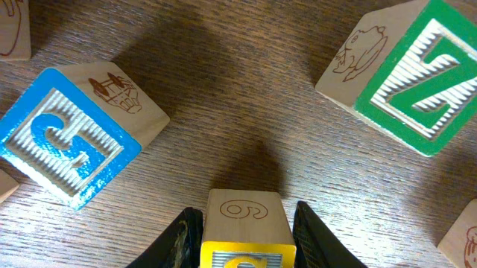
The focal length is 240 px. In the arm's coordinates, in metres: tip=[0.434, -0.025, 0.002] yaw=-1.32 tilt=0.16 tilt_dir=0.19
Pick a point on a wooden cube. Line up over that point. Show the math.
Wooden cube: at (247, 237)
Spot straight below the gripper: (236, 219)
Gap right in the picture ≈ 0.003 m
Gap up in the picture ≈ 0.008 m, after correcting for the viewing angle (in raw pixels, the point is below the landing spot)
Picture right, in the arm's axes = (cos(yaw), sin(yaw)) = (cos(-1.32), sin(-1.32)) = (0.248, -0.969)
Picture up, in the arm's axes = (-sin(yaw), cos(yaw)) = (0.969, 0.248)
Move = gap right * picture right + gap up * picture up = 0.003 * (0.248, -0.969) + 0.008 * (0.969, 0.248) = (0.008, -0.001) m
Goal = tip + move = (0.434, -0.025) + (0.008, -0.001) = (0.442, -0.026) m
Length of the move = sqrt(0.008^2 + (-0.001)^2) = 0.008 m
Lined up before the move (within 0.02 m)? 0.008 < 0.02, so yes
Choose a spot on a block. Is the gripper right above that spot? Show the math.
Block: at (83, 120)
Spot straight below the gripper: (236, 219)
Gap right in the picture ≈ -0.040 m
Gap up in the picture ≈ 0.045 m
Picture right, in the arm's axes = (cos(yaw), sin(yaw)) = (cos(-1.32), sin(-1.32)) = (0.248, -0.969)
Picture up, in the arm's axes = (-sin(yaw), cos(yaw)) = (0.969, 0.248)
Move = gap right * picture right + gap up * picture up = -0.040 * (0.248, -0.969) + 0.045 * (0.969, 0.248) = (0.034, 0.050) m
Goal = tip + move = (0.434, -0.025) + (0.034, 0.050) = (0.468, 0.025) m
Length of the move = sqrt(0.034^2 + 0.050^2) = 0.060 m
Lined up (within 0.02 m)? 0.060 >= 0.02, so no
